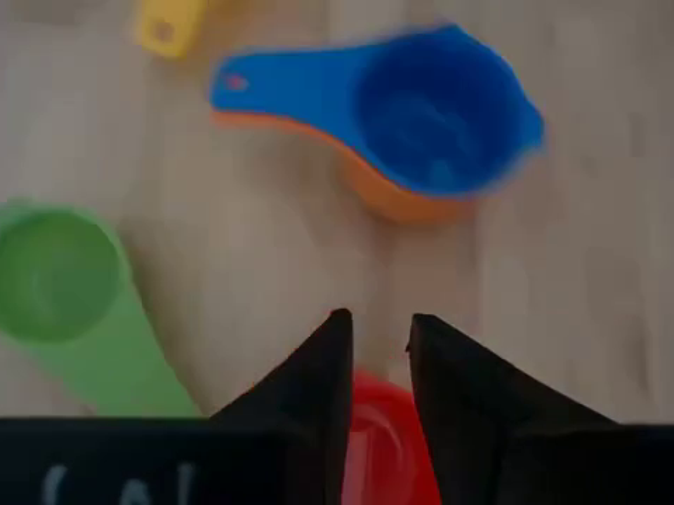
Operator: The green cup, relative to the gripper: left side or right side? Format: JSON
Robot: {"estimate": "left"}
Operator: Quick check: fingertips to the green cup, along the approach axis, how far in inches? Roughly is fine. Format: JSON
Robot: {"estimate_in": 4}
